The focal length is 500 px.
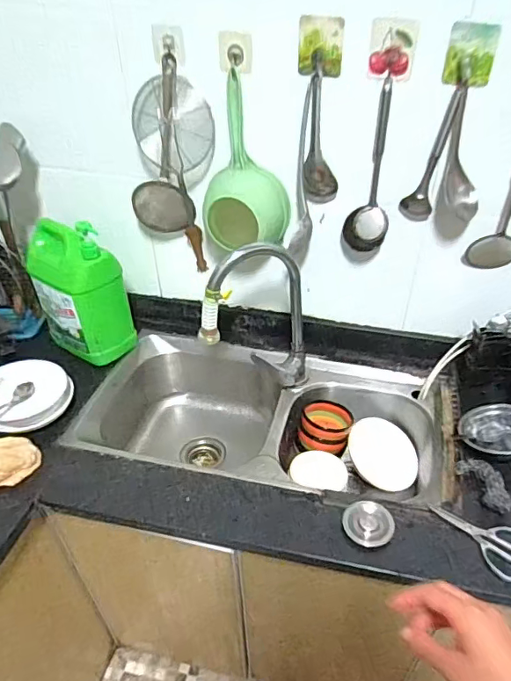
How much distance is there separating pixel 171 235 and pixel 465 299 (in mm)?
650

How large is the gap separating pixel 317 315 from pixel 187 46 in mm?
570

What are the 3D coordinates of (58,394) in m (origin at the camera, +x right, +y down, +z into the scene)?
(-0.400, 0.116, 1.034)

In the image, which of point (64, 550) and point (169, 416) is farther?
point (169, 416)

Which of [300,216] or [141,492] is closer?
[141,492]

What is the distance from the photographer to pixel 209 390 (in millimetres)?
1295

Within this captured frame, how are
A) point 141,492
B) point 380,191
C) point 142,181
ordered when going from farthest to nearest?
point 142,181
point 380,191
point 141,492

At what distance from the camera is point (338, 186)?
0.99 m

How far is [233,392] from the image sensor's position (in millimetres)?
1258

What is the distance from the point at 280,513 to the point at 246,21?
2.751ft

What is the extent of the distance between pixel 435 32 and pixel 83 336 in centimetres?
85.2

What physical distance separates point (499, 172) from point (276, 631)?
124.2 cm

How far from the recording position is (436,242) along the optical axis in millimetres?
1005

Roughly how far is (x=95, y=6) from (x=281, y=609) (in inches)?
55.96

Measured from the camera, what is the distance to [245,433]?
1.24 meters

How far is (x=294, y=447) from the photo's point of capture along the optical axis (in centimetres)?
110.2

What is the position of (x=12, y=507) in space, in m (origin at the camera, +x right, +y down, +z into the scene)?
(-0.413, 0.288, 0.850)

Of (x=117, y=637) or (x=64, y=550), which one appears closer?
(x=64, y=550)

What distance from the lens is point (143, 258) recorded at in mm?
1225

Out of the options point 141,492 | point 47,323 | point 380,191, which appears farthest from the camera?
point 47,323

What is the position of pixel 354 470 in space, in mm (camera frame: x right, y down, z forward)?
(215, 285, 1041)

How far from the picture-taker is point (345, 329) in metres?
1.16

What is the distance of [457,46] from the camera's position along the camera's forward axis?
0.82 m
